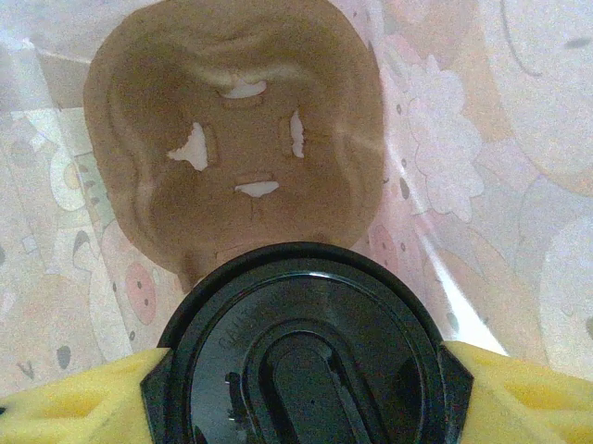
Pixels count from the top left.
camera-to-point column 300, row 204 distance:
19.2 centimeters
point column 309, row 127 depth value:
18.0 centimeters
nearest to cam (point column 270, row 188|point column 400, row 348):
Point column 400, row 348
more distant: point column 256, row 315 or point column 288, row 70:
Point column 288, row 70
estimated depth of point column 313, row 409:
8.1 centimeters
